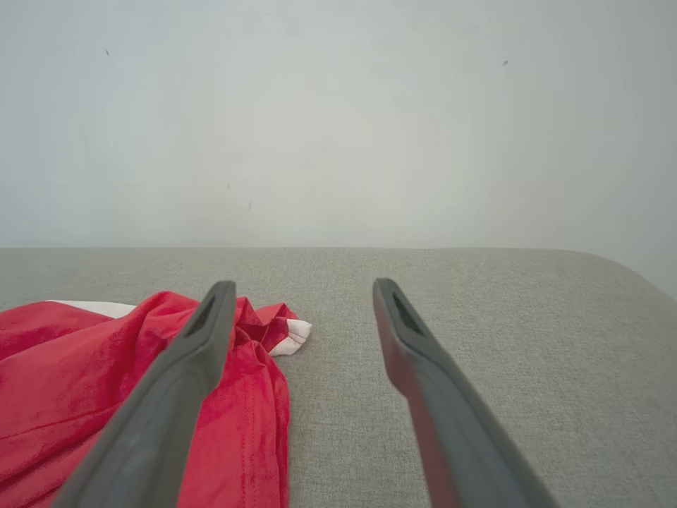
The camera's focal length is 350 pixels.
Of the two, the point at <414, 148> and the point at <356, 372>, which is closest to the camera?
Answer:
the point at <356, 372>
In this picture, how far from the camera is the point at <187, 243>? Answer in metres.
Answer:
0.621 meters
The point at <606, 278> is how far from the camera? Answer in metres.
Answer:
0.385 meters
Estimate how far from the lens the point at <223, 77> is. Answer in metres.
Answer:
0.505 meters
